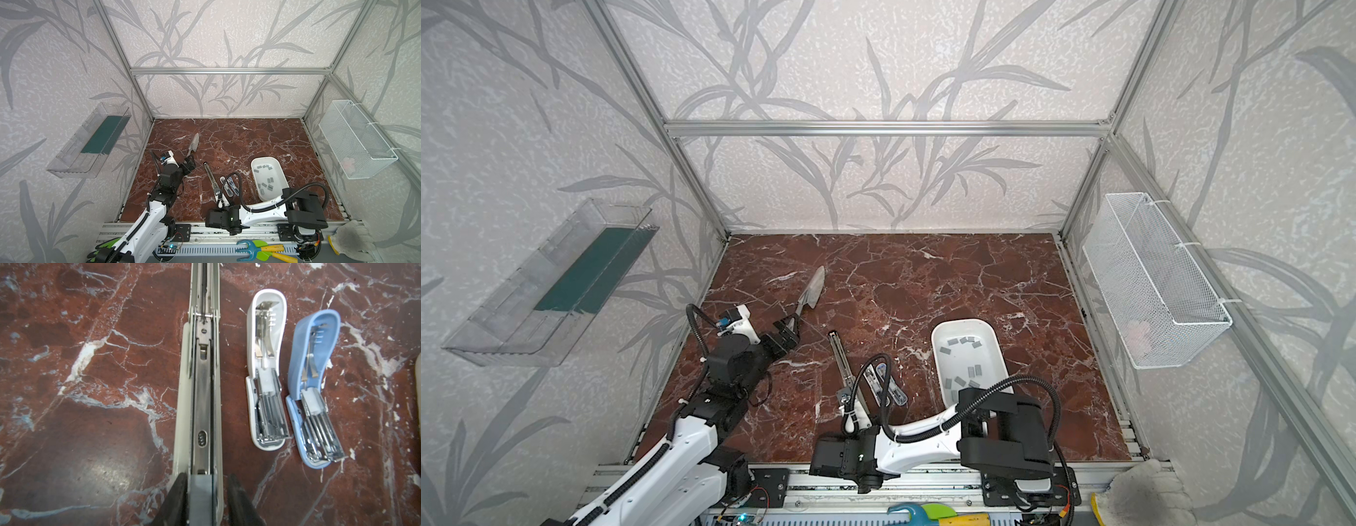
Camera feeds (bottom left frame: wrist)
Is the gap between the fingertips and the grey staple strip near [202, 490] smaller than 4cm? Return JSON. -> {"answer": true}
